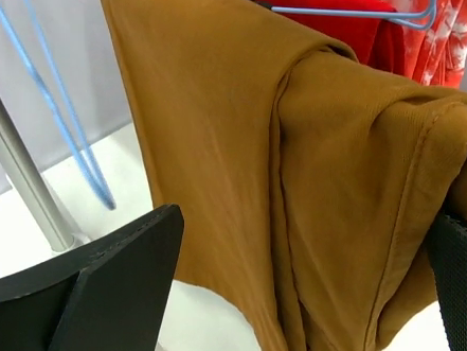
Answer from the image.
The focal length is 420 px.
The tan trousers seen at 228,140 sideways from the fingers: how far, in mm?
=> Left: 30 millimeters.
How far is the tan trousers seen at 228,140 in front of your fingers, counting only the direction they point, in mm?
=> About 37 millimeters.
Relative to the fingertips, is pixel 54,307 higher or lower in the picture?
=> Lower.
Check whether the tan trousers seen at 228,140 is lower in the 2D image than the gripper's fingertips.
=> No.
